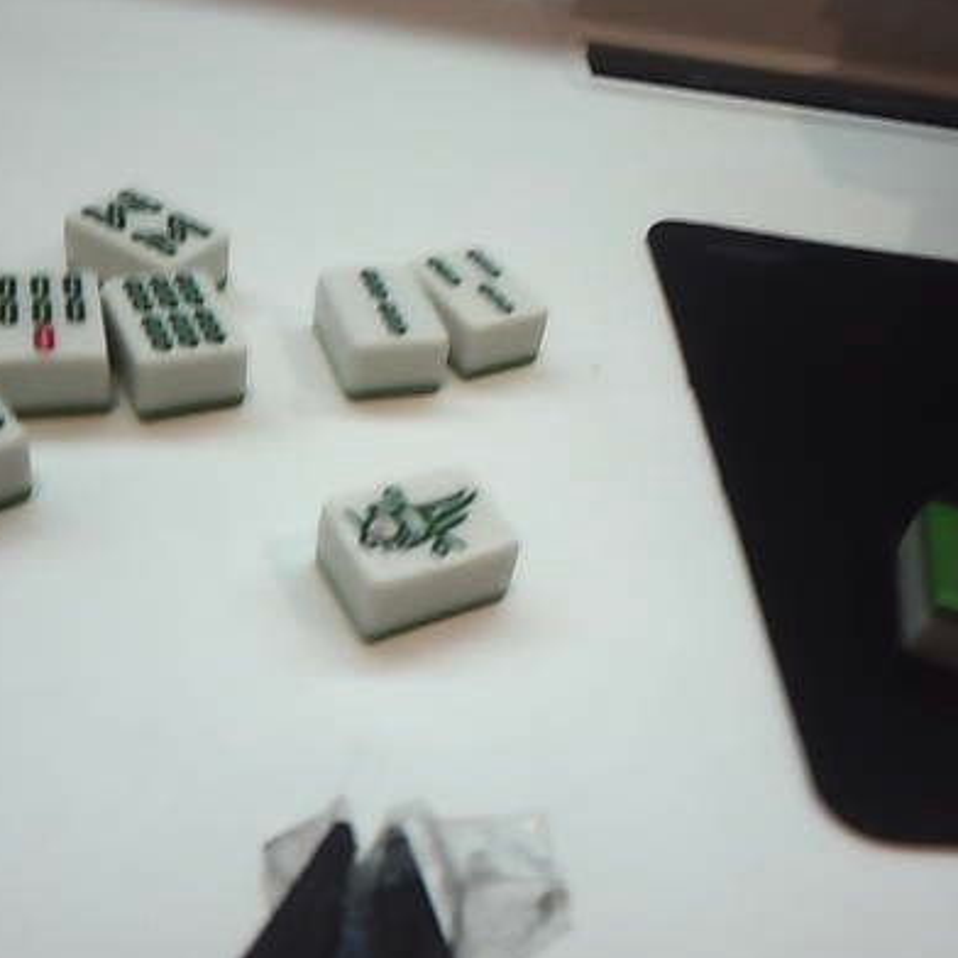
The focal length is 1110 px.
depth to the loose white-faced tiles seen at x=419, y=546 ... 278 mm
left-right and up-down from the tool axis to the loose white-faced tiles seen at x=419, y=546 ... left 6 mm and down 82 mm
